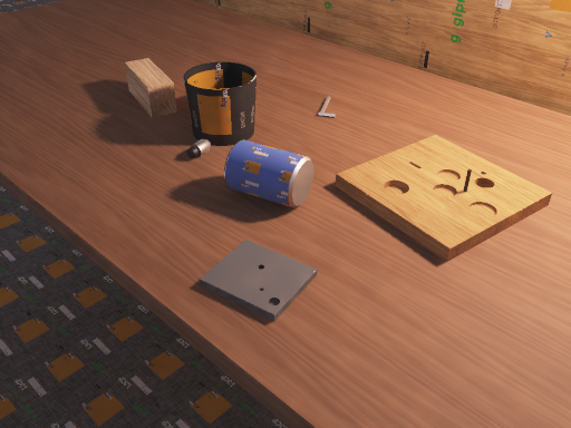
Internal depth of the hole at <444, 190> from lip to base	0.6cm
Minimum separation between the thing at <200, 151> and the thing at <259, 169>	9.4cm
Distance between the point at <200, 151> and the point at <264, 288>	33.6cm
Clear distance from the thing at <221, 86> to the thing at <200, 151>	1.4cm
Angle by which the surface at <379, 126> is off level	0 deg
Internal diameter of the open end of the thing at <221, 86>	11.5cm
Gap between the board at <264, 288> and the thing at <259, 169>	8.3cm
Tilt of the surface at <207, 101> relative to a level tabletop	87 deg
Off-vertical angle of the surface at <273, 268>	90 deg
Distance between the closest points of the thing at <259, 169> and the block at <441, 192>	4.1cm
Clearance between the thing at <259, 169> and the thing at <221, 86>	9.9cm
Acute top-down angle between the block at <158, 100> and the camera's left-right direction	61 deg
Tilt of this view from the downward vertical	55 deg
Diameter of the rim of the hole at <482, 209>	3.7cm
